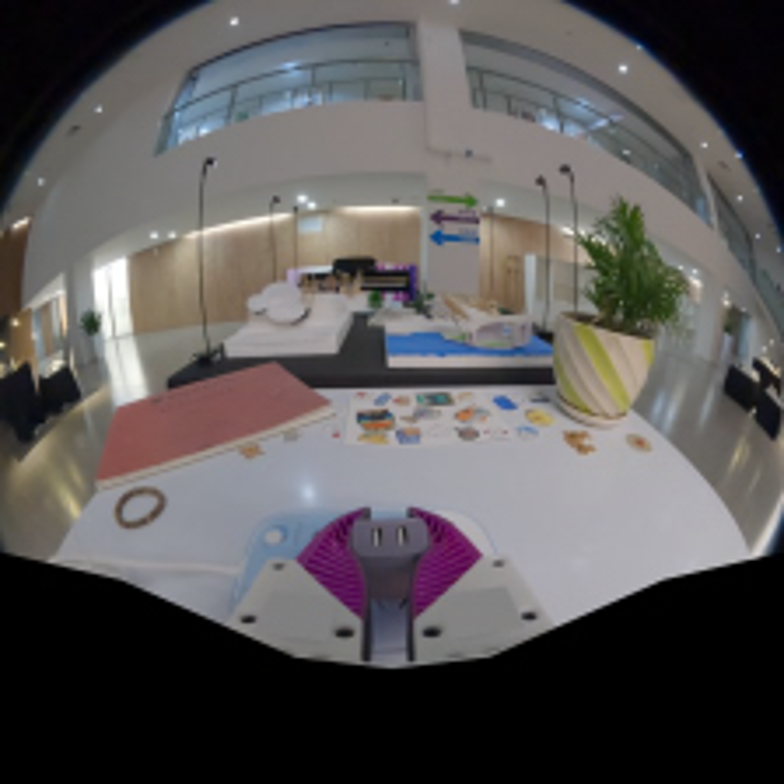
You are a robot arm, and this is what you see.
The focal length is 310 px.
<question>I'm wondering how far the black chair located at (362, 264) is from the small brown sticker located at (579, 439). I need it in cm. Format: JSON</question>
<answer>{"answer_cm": 370.9}</answer>
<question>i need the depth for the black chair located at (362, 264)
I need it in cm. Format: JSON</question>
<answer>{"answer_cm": 362.4}</answer>
